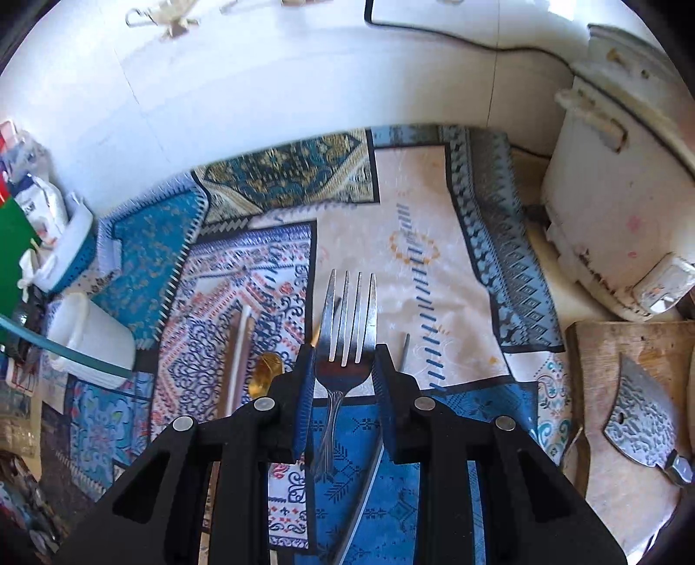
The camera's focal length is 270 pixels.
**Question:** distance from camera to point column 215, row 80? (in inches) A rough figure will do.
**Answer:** 9 inches, roughly.

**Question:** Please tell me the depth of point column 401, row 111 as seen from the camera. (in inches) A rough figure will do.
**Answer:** Roughly 10 inches.

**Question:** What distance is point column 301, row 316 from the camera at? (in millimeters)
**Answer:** About 239 millimeters from the camera.

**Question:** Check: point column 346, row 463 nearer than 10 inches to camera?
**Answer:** yep

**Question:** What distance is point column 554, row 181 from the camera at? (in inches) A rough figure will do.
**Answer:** The camera is 8 inches from point column 554, row 181.

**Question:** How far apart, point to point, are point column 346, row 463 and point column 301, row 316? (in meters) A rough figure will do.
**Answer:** approx 0.13 meters

